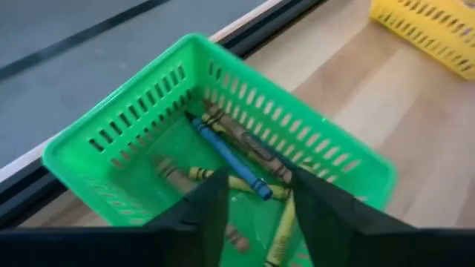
Of the two sideways gaps around the yellow bin at (433, 22), is the gap to the left border the smaller one?
=> no
Assuming grippers parked at each side edge of the image and the closer one picks things up, will the right gripper pick up the yellow bin at (433, 22)?
=> yes
